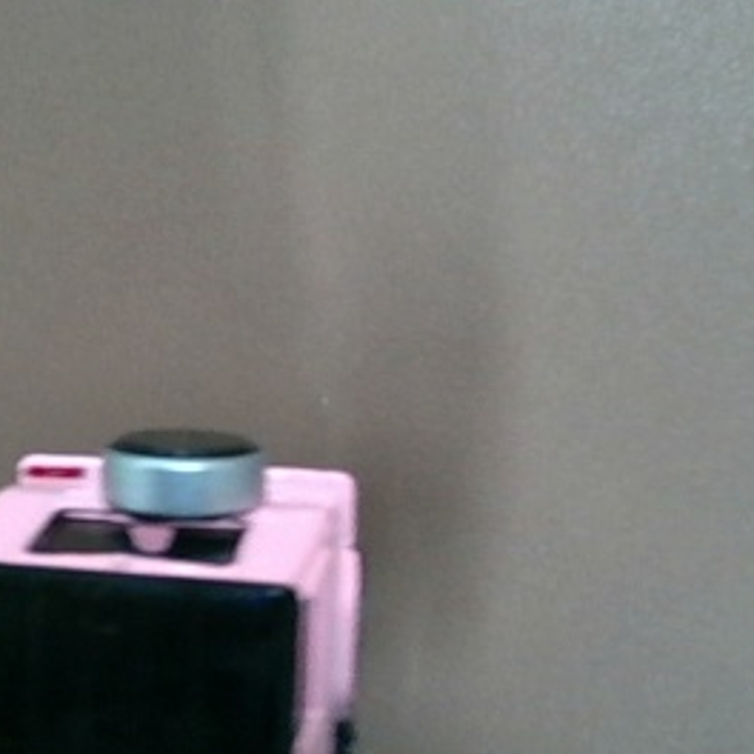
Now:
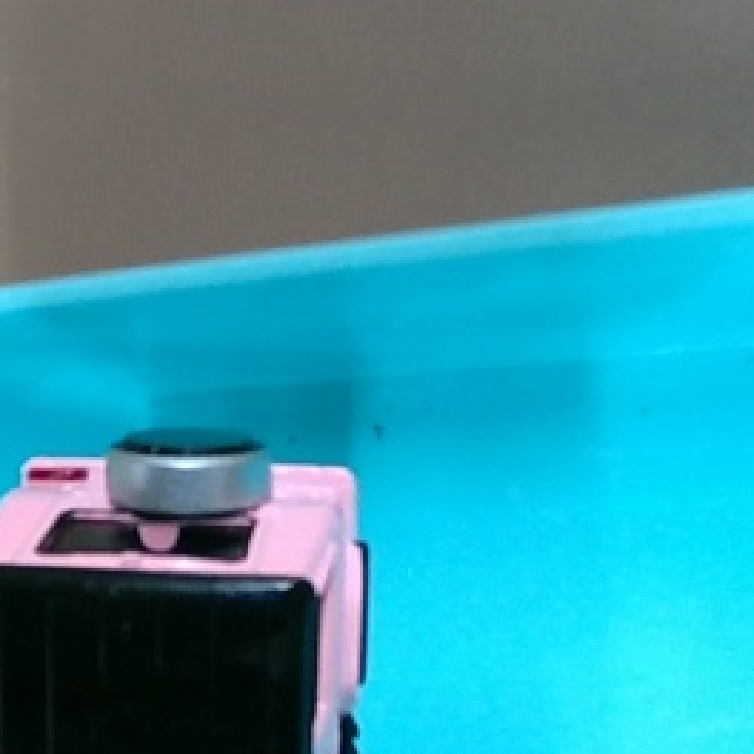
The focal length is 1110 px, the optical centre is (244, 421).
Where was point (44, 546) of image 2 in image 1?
moved
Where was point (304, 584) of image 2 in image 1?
moved
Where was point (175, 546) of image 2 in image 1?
moved
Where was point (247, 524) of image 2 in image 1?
moved
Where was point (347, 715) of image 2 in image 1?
moved
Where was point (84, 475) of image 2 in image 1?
moved
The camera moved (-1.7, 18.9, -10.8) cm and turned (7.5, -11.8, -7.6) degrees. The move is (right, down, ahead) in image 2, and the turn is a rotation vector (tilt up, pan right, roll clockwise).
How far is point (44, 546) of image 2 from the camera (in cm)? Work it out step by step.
Match in image 1: it moved, so can't triangulate
Depth ≈ 13.6 cm
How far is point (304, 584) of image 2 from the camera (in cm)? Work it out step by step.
Match in image 1: it moved, so can't triangulate
Depth ≈ 13.0 cm
